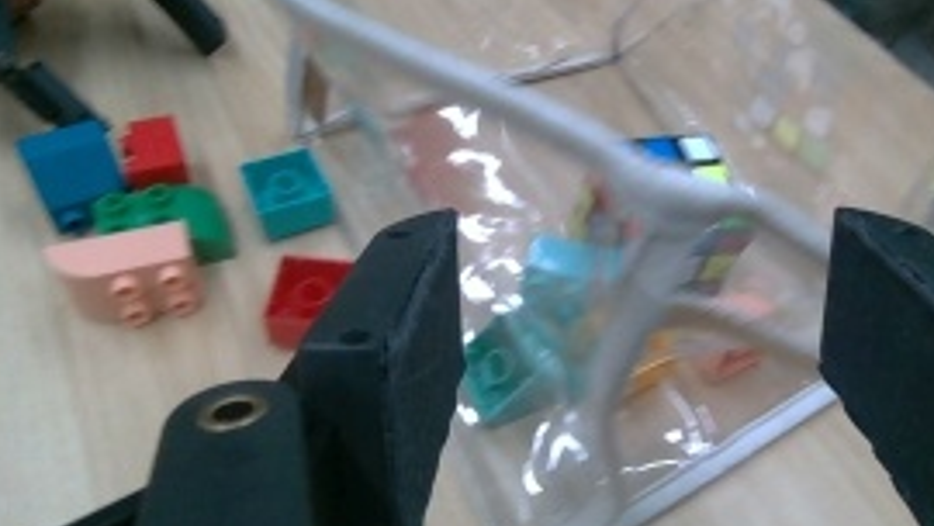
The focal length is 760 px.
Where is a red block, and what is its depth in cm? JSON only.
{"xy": [309, 275], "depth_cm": 30.7}
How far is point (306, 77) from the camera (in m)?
0.343
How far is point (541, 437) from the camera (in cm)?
29.8
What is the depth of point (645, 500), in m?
0.284
